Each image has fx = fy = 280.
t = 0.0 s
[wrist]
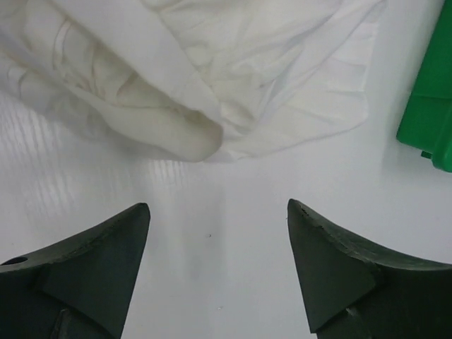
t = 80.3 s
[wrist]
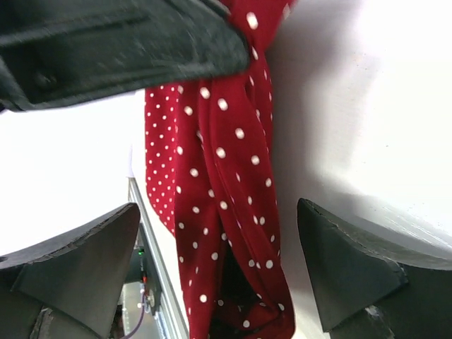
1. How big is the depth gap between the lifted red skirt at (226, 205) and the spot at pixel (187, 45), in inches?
1.0 inches
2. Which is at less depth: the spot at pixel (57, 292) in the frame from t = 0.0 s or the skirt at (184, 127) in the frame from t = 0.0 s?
the spot at pixel (57, 292) in the frame from t = 0.0 s
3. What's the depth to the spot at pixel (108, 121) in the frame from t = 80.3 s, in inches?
27.1 inches
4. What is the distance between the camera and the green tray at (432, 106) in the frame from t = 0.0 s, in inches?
10.0 inches
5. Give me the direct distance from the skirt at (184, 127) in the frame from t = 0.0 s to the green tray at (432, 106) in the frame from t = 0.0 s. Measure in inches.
9.0 inches
